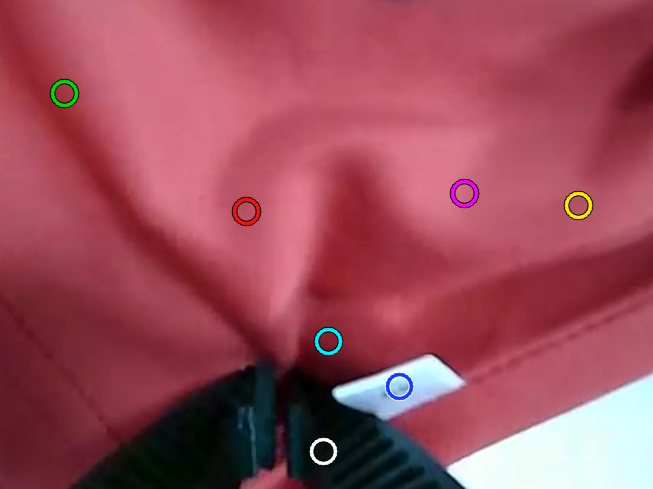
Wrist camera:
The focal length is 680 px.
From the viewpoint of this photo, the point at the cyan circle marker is 13.0 centimeters away.
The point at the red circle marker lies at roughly 11.8 centimeters from the camera.
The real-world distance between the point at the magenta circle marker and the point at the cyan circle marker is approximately 3.8 centimeters.
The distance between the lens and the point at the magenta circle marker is 11.9 centimeters.
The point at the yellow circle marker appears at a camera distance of 12.2 centimeters.
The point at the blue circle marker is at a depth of 12.1 centimeters.
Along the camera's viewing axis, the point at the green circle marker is 10.8 centimeters out.
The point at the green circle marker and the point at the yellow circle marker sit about 8.8 centimeters from each other.
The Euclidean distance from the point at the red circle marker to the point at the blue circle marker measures 4.1 centimeters.
